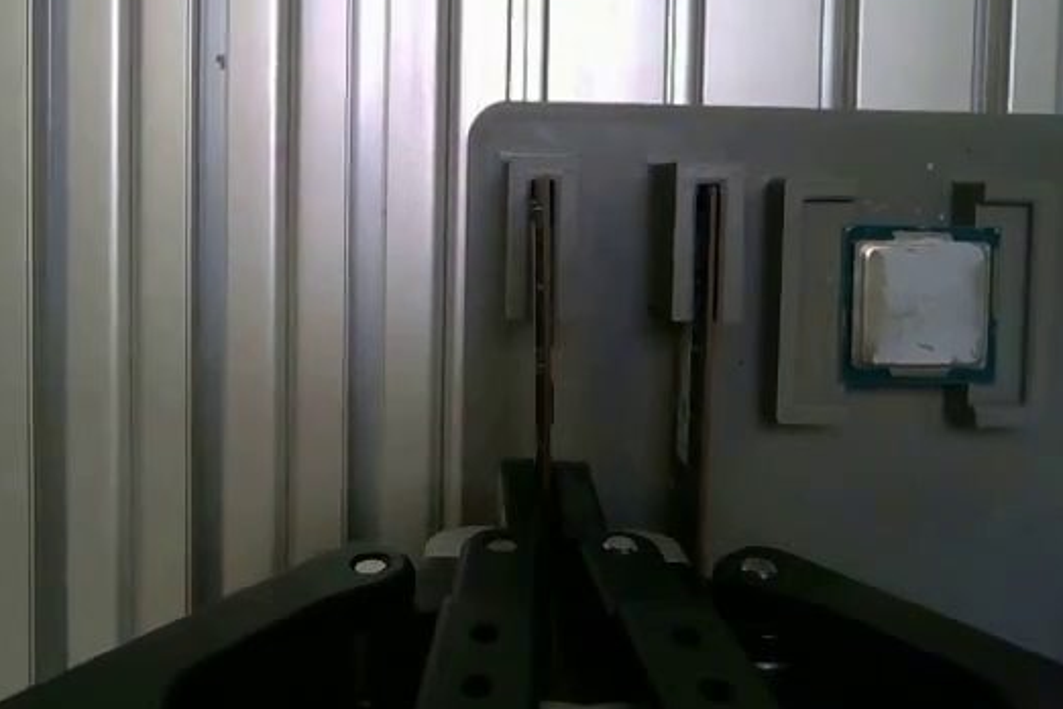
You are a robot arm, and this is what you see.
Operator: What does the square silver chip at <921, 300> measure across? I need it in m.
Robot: 0.032
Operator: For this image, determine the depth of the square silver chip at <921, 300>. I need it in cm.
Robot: 18.3
